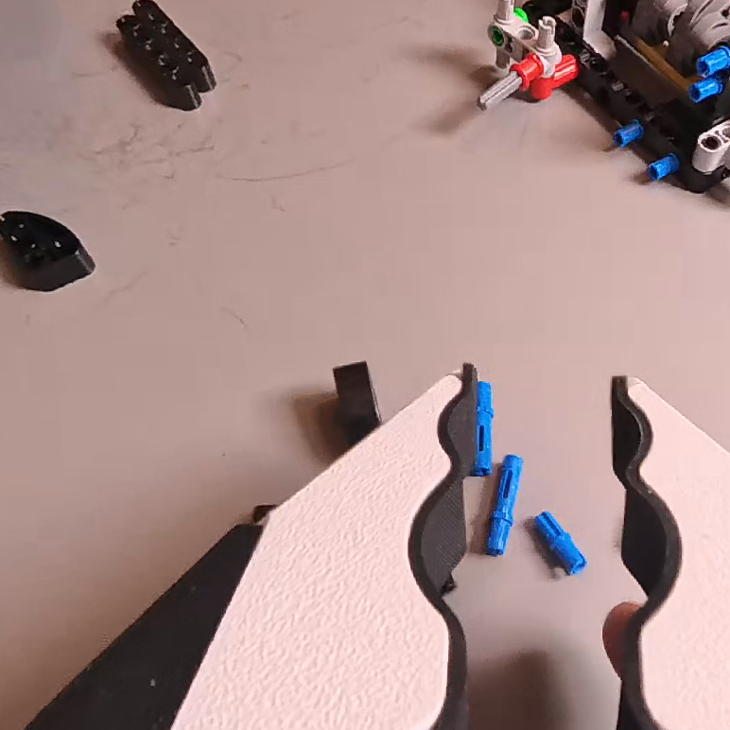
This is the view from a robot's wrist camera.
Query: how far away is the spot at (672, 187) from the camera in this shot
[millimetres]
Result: Depth: 221mm.
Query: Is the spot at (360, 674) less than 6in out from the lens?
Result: yes
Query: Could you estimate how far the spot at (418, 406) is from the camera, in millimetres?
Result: Looks like 122mm.
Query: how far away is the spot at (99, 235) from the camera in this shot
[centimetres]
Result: Close to 23.7cm.
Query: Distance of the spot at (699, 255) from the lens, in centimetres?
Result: Looks like 20.6cm.
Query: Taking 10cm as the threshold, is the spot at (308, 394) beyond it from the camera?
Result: yes
